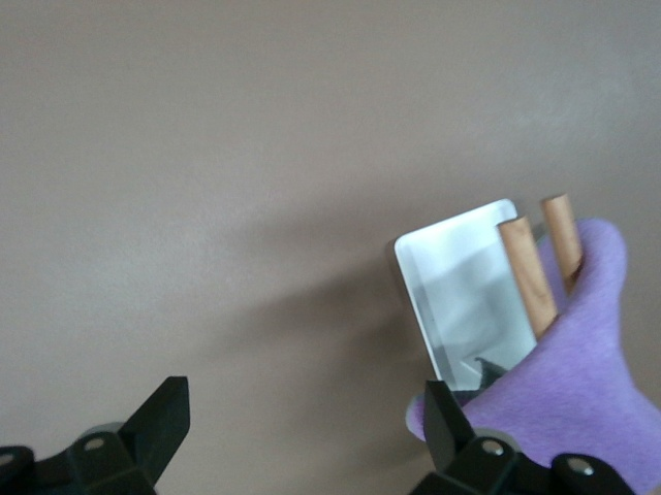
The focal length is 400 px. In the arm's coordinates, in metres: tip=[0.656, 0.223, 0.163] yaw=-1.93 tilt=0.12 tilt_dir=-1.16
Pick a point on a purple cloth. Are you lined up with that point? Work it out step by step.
Purple cloth: pixel (570, 397)
Where the gripper would land: (304, 326)
Offset right in the picture ≈ 0.133 m
Offset up in the picture ≈ -0.014 m
Picture right, in the arm's axes = (cos(yaw), sin(yaw)) = (cos(-1.93), sin(-1.93)) = (-0.352, -0.936)
Picture up, in the arm's axes = (-sin(yaw), cos(yaw)) = (0.936, -0.352)
Move = offset right * picture right + offset up * picture up = 0.133 * (-0.352, -0.936) + (-0.014) * (0.936, -0.352) = (-0.060, -0.120) m
Target = tip + move = (0.656, 0.223) + (-0.060, -0.120) = (0.596, 0.103) m
Distance to move = sqrt((-0.060)^2 + (-0.120)^2) = 0.134 m
Lined up (within 0.02 m)? 0.134 >= 0.02, so no
